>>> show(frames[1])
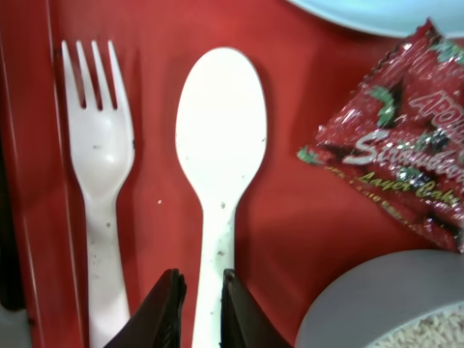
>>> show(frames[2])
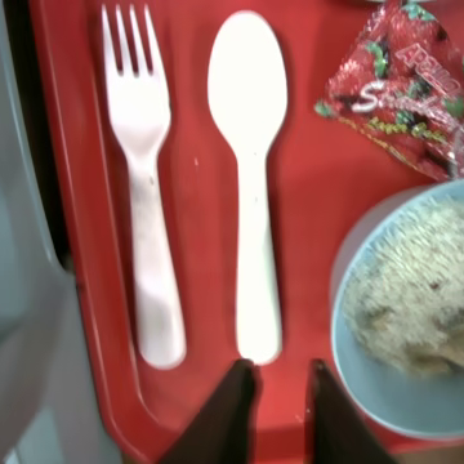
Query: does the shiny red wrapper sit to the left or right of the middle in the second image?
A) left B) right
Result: B
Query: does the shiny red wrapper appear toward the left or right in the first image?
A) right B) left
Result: A
